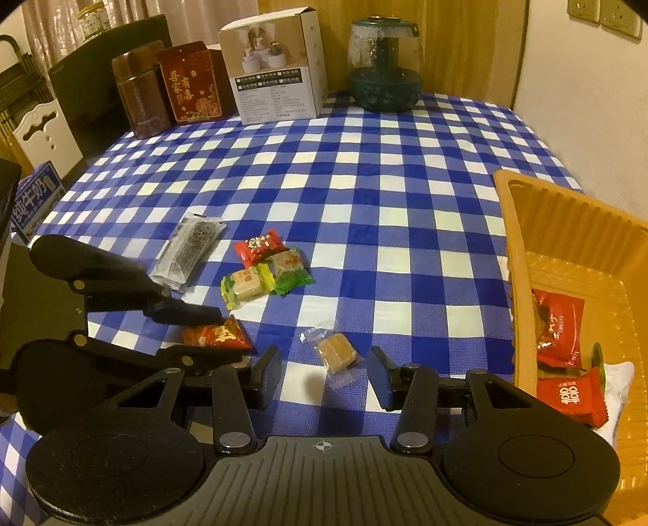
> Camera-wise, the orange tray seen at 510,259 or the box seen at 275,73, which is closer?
the orange tray
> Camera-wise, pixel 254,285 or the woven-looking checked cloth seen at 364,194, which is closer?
pixel 254,285
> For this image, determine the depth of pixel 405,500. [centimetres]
4.0 centimetres
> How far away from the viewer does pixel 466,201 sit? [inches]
11.4 inches
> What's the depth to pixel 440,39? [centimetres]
39.6 centimetres
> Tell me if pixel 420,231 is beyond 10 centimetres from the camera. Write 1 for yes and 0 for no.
1
